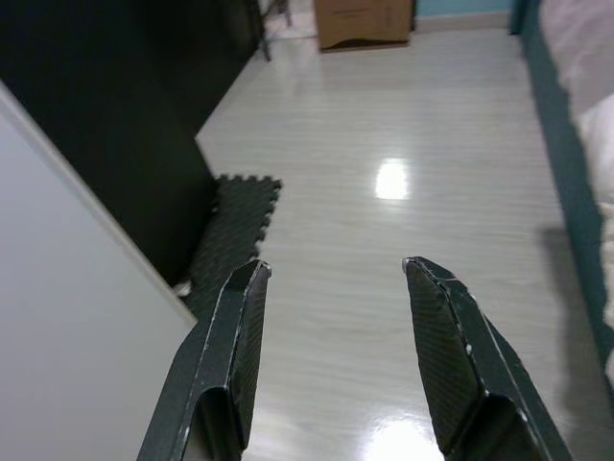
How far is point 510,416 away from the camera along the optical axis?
2.55 inches

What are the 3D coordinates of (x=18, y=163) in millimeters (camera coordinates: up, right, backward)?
(88, -369, -489)

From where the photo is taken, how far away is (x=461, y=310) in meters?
0.080

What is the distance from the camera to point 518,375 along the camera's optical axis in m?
0.069

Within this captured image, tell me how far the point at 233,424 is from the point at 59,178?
597 mm

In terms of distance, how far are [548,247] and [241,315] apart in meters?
1.080

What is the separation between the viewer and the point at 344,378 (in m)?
0.862

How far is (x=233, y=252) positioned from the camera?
1.123 meters

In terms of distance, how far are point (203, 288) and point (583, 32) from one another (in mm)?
1150

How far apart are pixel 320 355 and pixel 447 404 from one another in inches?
33.79

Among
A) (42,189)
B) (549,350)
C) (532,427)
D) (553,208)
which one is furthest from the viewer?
(553,208)

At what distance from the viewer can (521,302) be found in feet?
2.936

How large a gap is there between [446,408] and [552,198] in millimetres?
1198

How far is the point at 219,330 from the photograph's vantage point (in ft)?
0.250

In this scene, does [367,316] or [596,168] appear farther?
[367,316]

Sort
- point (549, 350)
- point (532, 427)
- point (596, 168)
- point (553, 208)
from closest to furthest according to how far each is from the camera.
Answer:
point (532, 427)
point (596, 168)
point (549, 350)
point (553, 208)

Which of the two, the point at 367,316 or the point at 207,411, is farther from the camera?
the point at 367,316

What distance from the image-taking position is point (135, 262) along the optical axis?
706 millimetres

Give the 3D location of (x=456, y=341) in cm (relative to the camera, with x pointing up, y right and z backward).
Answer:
(-2.1, 2.8, -7.6)

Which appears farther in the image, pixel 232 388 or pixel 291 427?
pixel 291 427

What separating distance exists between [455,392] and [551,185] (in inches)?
48.96

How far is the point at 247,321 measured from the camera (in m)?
0.080

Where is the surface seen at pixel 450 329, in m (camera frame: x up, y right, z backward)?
(-0.019, 0.028, -0.078)
